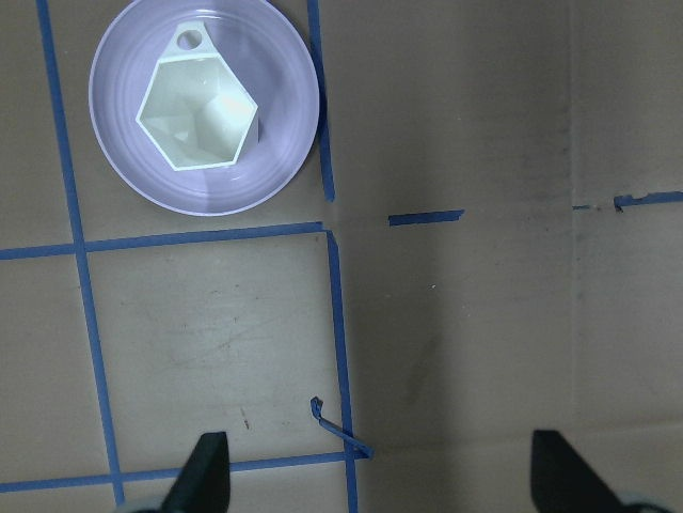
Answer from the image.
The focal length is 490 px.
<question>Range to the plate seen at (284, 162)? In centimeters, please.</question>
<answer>45.6 centimeters</answer>
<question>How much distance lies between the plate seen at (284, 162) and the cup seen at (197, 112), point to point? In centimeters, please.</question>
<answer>9.0 centimeters</answer>
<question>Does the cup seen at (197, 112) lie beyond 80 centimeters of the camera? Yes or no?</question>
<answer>no</answer>
